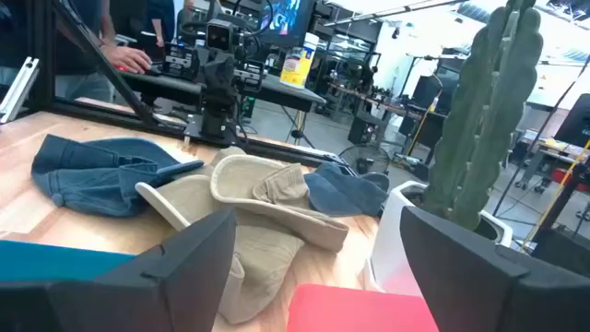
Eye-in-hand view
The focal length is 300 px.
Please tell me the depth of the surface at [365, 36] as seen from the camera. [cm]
About 501.2cm.

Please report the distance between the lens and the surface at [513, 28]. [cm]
About 28.0cm.

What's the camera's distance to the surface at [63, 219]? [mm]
About 358mm.

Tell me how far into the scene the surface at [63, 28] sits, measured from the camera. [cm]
About 61.9cm.

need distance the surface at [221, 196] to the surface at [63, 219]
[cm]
About 18.9cm.

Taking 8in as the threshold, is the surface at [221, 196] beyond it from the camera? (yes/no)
Yes.

